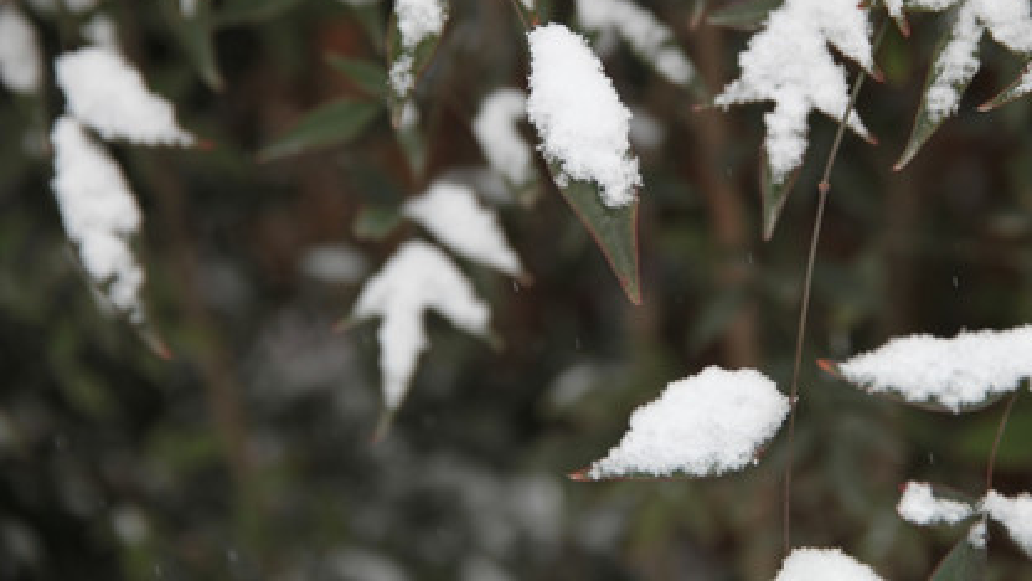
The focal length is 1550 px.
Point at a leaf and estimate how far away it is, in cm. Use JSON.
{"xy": [698, 428], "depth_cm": 30.5}
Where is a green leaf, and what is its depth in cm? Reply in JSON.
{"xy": [606, 229], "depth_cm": 30.5}
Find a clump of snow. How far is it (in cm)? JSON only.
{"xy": [1005, 373], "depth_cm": 31.7}
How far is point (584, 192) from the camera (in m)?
0.304
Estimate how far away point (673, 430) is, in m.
0.303
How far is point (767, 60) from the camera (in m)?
0.338
